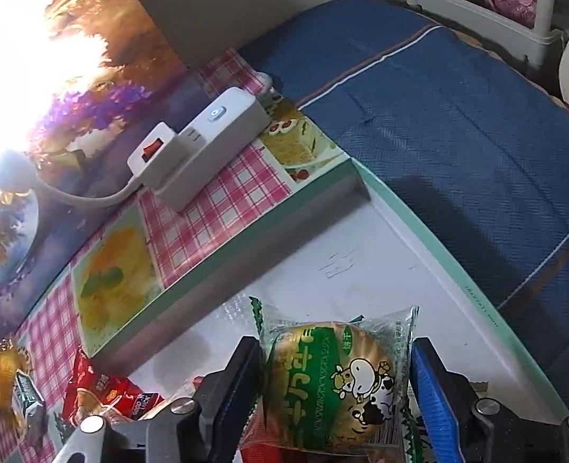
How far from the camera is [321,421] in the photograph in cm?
9.2

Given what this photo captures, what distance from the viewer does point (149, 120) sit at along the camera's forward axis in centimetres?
27.8

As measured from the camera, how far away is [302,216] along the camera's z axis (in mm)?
207

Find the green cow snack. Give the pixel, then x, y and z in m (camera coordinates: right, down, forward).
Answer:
(337, 392), at (0.016, 0.052, 0.095)

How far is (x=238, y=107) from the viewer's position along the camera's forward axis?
0.848 ft

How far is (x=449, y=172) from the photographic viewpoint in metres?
0.196

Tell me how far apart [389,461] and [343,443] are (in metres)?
0.019

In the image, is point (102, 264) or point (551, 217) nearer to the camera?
point (551, 217)

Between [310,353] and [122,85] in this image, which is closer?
[310,353]

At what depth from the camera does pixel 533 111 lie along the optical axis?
18.9 cm

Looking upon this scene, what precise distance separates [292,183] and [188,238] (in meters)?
0.094

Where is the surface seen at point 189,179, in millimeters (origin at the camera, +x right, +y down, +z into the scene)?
(-79, -44, 260)

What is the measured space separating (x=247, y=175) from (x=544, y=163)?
22.8cm

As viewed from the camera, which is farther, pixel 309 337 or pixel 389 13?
pixel 389 13

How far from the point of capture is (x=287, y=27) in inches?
13.97

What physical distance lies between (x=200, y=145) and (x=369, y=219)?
14.9cm

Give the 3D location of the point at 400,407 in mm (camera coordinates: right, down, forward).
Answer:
(37, 58, 91)

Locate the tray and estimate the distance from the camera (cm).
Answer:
(378,242), 19.2 cm

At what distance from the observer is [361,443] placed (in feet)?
0.289
